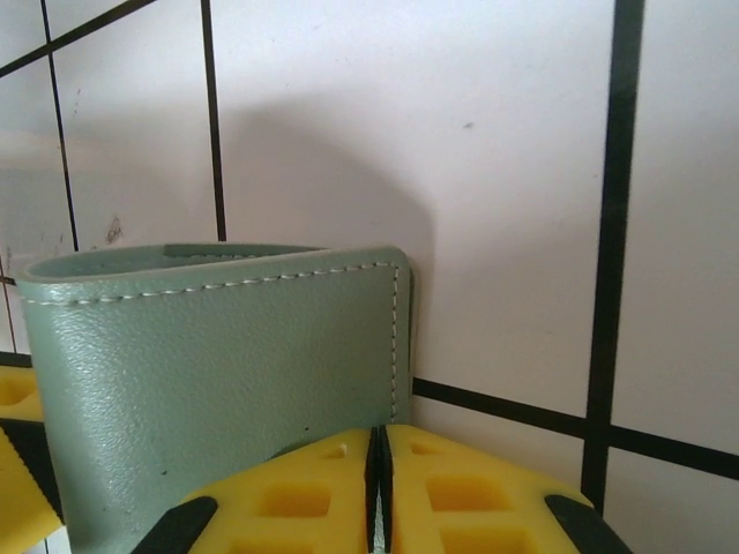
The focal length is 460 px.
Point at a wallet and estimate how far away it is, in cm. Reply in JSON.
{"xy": [191, 362], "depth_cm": 7.3}
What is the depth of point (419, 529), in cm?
5.7
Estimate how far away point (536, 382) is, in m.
0.08
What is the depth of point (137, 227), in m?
0.16
